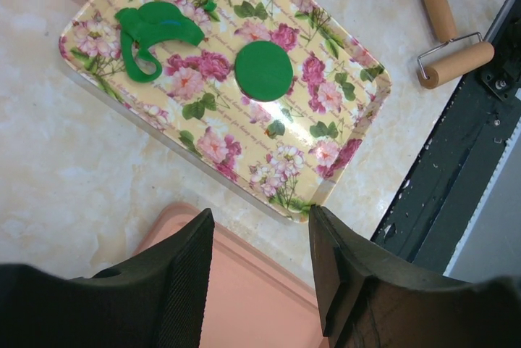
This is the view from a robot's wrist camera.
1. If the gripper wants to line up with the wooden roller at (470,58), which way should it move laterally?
right
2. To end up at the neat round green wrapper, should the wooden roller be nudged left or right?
left
